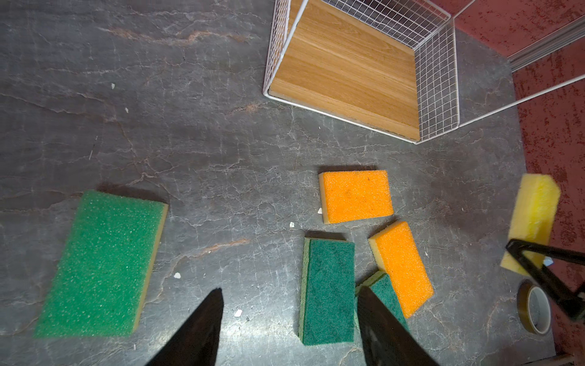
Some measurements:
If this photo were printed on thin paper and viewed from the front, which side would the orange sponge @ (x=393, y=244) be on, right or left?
right
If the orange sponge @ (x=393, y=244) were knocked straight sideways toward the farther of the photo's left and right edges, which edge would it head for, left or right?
left
